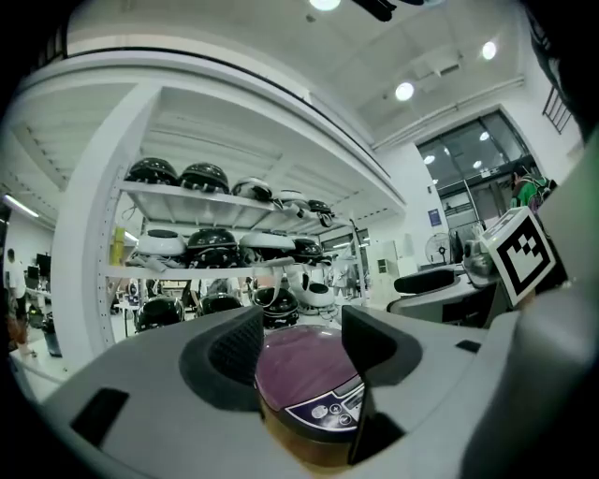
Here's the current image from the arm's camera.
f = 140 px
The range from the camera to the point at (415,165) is 342.2cm.
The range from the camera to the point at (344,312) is 10.5cm.
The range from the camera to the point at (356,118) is 330.3cm.
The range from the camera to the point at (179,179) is 63.0cm.
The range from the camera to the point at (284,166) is 175.1cm.
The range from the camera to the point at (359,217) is 458.8cm.
